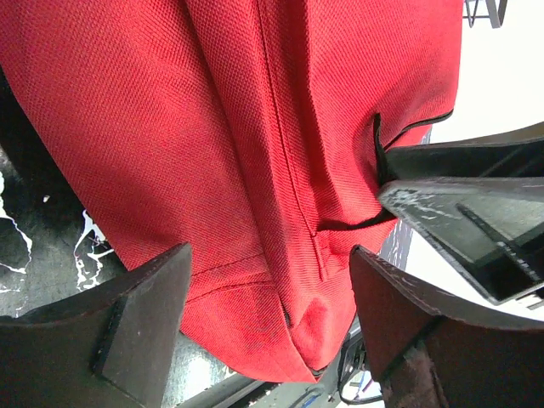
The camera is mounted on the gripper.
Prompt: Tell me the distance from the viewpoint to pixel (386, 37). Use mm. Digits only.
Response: 151

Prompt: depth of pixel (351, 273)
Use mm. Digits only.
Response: 144

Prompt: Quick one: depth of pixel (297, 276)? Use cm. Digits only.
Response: 19.6

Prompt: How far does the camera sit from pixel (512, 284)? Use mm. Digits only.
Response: 158

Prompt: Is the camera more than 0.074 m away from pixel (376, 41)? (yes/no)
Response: Yes.

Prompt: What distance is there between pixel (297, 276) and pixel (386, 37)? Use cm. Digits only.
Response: 13.3

